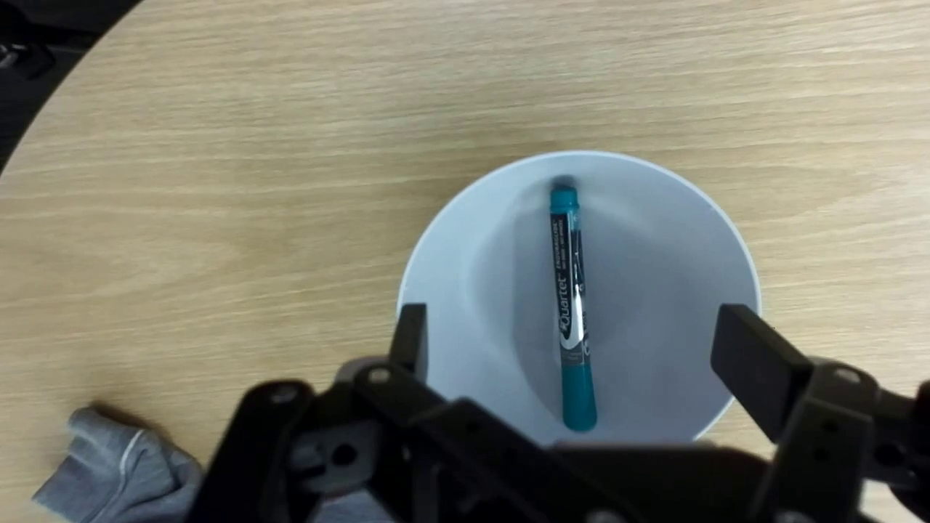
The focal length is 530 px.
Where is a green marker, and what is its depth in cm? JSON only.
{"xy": [571, 312], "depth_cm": 29.8}
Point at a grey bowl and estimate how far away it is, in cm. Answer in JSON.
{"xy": [662, 304], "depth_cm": 30.5}
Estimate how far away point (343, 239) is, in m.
0.31
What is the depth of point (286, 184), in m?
0.30
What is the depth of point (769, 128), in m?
0.28
